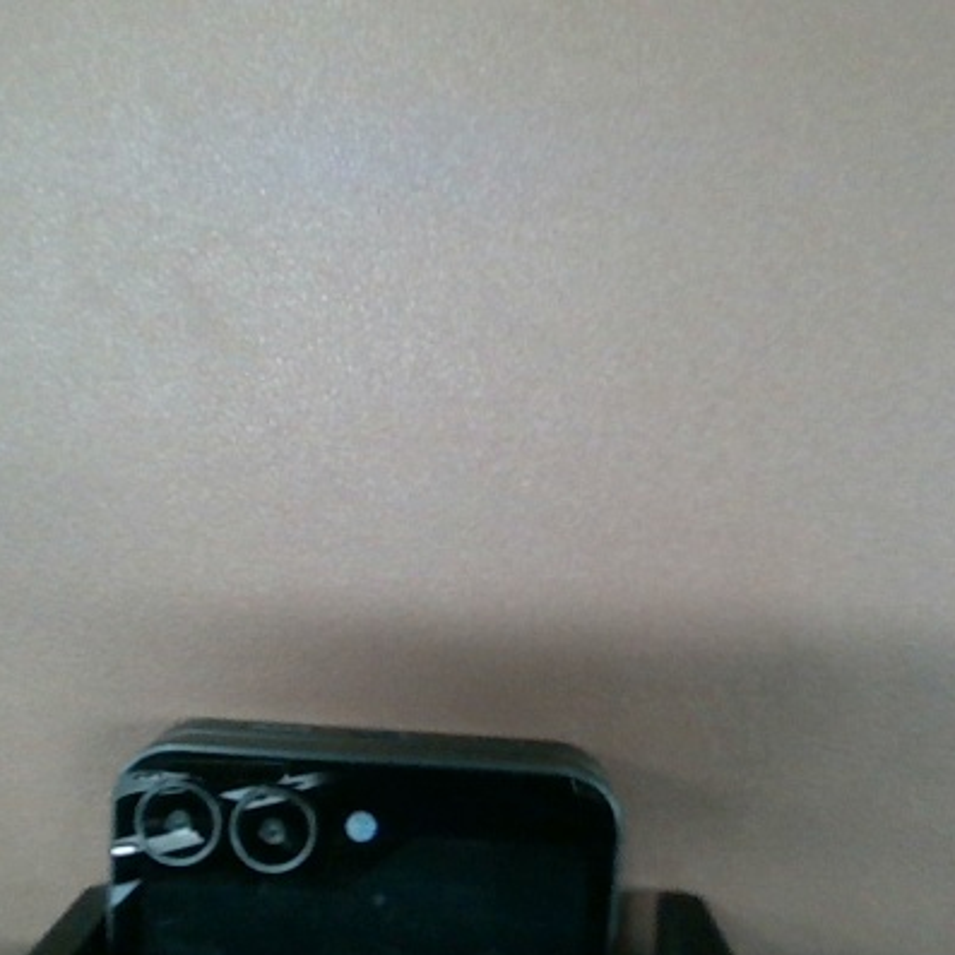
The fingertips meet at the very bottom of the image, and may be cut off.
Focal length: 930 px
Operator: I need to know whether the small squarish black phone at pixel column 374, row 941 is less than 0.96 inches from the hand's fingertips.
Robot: no
